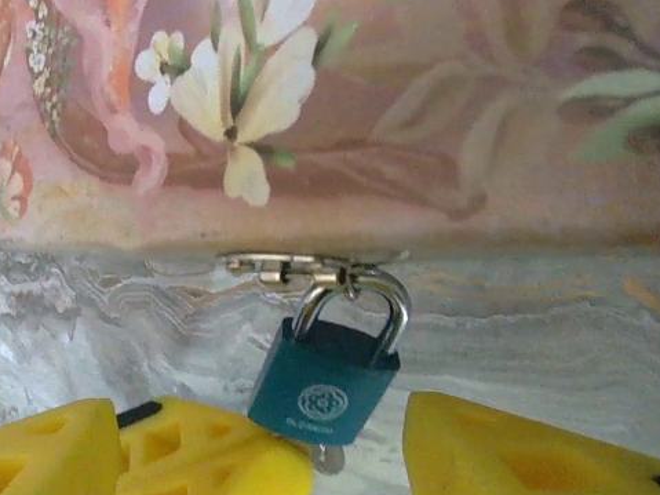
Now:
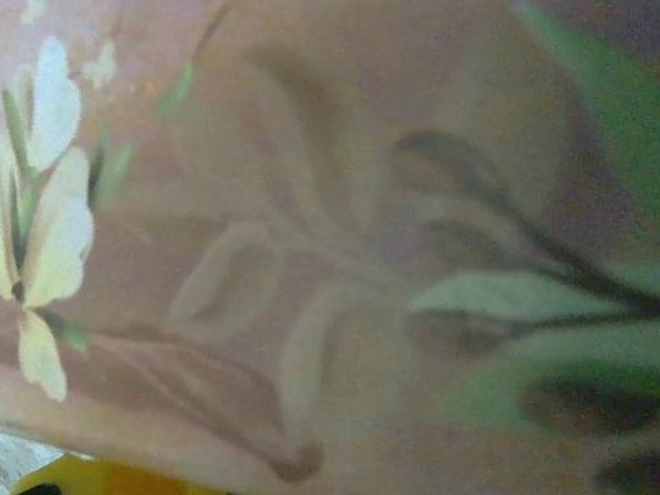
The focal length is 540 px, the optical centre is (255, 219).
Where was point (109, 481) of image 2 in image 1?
on the gripper
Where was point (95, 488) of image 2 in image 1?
on the gripper
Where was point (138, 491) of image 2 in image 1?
on the gripper
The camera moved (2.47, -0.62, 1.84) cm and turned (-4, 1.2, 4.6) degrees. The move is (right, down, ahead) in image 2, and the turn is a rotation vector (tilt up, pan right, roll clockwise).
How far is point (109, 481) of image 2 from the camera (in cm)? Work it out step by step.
Same point in image 1: it moves with the camera, so can't triangulate
Depth ≈ 6.5 cm
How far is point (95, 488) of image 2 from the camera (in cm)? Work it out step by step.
Same point in image 1: it moves with the camera, so can't triangulate
Depth ≈ 6.3 cm
